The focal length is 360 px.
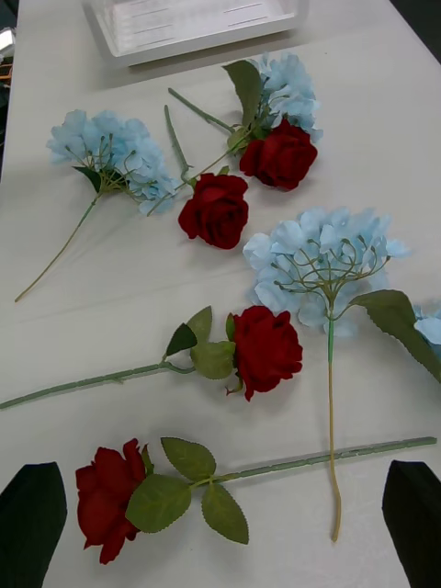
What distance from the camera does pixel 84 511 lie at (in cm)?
29.5

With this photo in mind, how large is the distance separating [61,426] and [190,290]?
21.1 centimetres

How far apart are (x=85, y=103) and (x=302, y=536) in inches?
28.06

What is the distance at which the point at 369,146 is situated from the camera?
51.3 centimetres

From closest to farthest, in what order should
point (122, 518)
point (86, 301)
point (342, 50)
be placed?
point (122, 518), point (86, 301), point (342, 50)

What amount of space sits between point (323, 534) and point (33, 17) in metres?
1.09

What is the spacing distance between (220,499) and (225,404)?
3.61 inches

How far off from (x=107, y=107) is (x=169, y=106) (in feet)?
0.38

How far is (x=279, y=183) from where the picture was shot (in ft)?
1.54

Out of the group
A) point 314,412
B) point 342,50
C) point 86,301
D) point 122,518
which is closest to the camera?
point 122,518

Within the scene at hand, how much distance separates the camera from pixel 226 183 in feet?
1.41

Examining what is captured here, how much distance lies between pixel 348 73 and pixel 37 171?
20.95 inches

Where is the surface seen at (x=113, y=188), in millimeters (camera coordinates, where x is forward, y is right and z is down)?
(507, -144, -150)

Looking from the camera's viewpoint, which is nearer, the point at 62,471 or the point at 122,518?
the point at 122,518

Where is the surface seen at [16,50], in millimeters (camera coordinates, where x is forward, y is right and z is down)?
(750, -417, -515)

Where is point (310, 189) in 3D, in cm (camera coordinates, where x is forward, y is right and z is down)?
(49.2, 12.9, -14.4)

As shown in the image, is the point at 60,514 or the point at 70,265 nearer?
the point at 60,514

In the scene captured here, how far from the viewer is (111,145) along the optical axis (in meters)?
0.44

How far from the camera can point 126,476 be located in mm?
315

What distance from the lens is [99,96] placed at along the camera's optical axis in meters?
0.64

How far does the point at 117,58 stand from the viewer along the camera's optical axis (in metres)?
0.62

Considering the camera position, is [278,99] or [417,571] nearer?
[417,571]

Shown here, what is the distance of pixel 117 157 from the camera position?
0.46 meters
